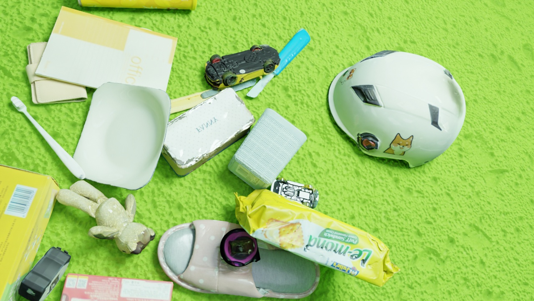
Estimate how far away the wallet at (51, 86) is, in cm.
65.1
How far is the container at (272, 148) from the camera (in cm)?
67.6
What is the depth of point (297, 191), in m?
0.67
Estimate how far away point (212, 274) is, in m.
0.59
